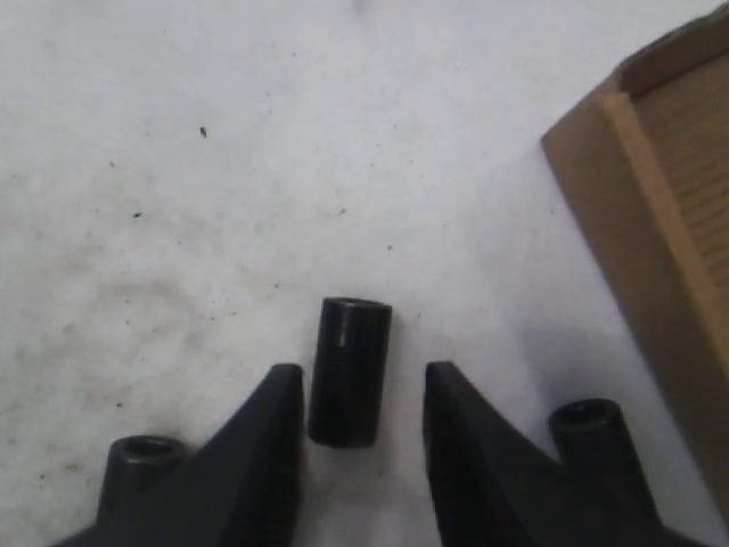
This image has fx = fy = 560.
The range from the camera to the spot at pixel (312, 349) is 148 mm.
Relative to the camera, the spot at pixel (41, 89) is deeper than the spot at pixel (263, 460) by 67 mm.
The spot at pixel (686, 62) has a depth from the camera of 142 mm.
